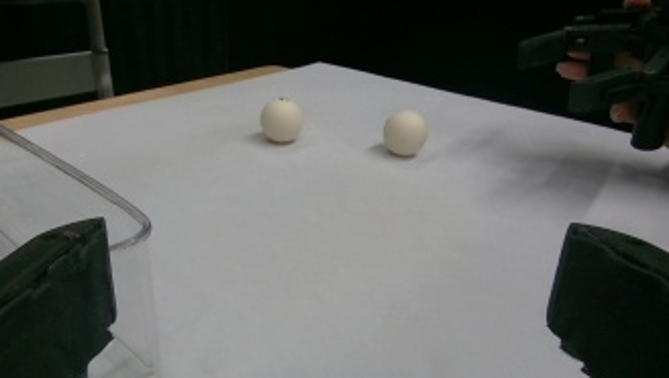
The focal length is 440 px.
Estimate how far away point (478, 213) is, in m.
0.328
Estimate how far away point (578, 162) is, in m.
0.424
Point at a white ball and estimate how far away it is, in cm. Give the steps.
Location: (282, 117)
Edges: (282, 99), (282, 142)
Size in the image = 142 - 99 = 43 px
True size ≈ 3.9 cm
Distance = focal length · true size / size in the image = 440 · 3.9 / 43 = 39.9 cm
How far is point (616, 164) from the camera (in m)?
0.423
